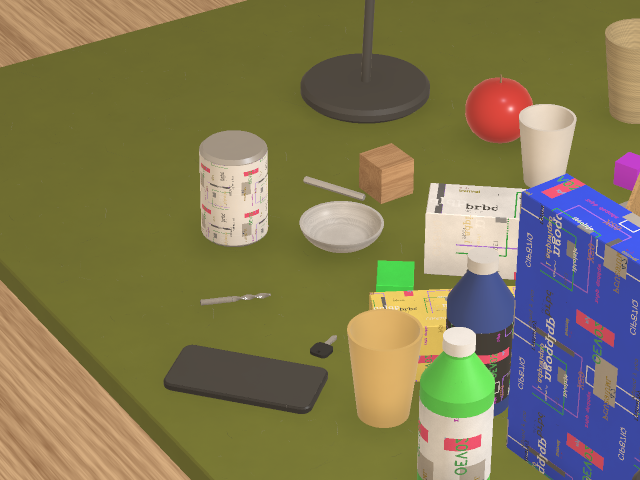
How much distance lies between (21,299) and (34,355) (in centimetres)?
147.0

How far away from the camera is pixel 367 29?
2.752m

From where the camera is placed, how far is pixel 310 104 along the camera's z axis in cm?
275.0

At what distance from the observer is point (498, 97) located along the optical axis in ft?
8.667

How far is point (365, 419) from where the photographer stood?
2.210 m

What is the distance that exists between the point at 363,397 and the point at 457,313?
124 mm

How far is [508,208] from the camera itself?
7.906 feet

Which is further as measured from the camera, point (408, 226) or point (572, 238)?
point (408, 226)

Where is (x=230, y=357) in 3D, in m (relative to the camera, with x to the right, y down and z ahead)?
(-0.091, 0.119, 2.294)

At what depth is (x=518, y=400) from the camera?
2140 millimetres

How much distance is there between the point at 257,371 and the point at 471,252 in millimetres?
264

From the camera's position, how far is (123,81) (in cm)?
281.6

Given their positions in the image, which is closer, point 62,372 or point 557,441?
point 557,441

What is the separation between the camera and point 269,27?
9.661 feet

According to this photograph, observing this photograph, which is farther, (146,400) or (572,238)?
(146,400)

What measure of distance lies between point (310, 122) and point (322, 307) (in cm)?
40.2

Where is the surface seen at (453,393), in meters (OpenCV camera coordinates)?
(0.121, 0.139, 2.048)
